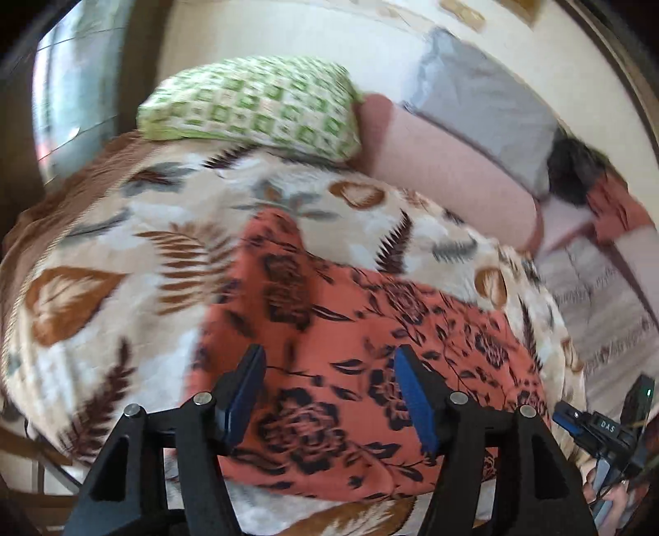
### Depth ordering question: the spot at pixel (122,326) in front of the spot at pixel (533,294) relative to the camera?
[A] No [B] Yes
[B]

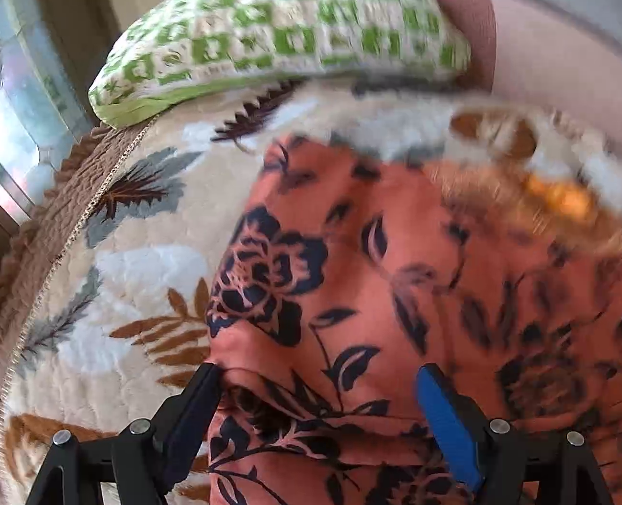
### Depth ordering question: the spot at pixel (205,86) in front of the spot at pixel (448,166) relative to the camera?
[A] No [B] Yes
[A]

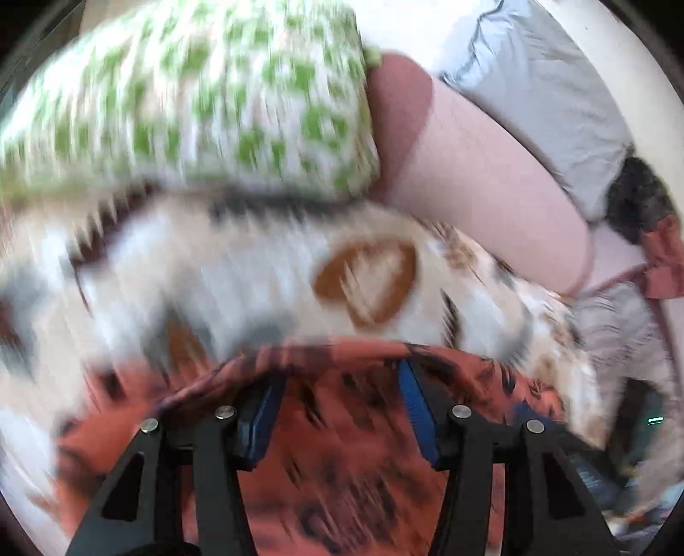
### Depth ordering question: the spot at pixel (209,136) in front of the spot at pixel (388,245) relative to the camera?
[A] No [B] Yes
[B]

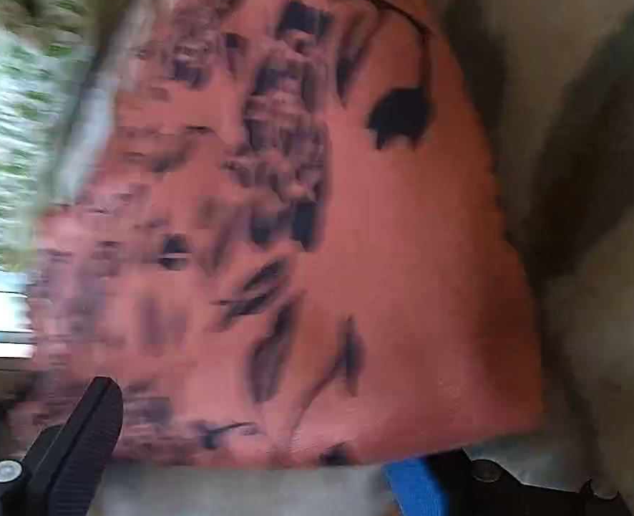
### Depth ordering question: the spot at pixel (614,329) in front of the spot at pixel (27,74) relative to the camera?
[A] No [B] Yes
[B]

